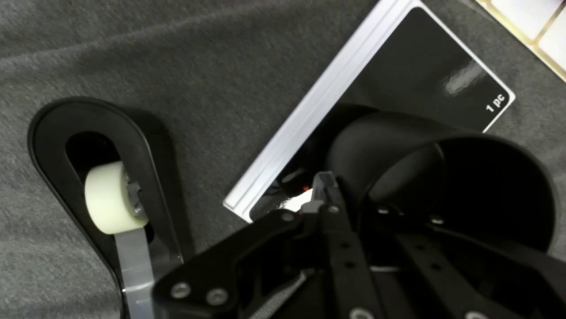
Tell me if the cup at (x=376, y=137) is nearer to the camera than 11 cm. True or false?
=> False
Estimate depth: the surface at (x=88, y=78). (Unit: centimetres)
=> I'd say 22.3 cm.
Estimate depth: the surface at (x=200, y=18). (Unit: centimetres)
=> Around 21.9 cm.
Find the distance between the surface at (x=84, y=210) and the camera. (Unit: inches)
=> The surface at (x=84, y=210) sits about 7.6 in away.
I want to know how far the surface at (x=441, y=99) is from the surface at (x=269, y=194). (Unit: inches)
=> I'd say 5.7 in.
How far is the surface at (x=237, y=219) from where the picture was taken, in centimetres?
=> Depth: 25.7 cm.
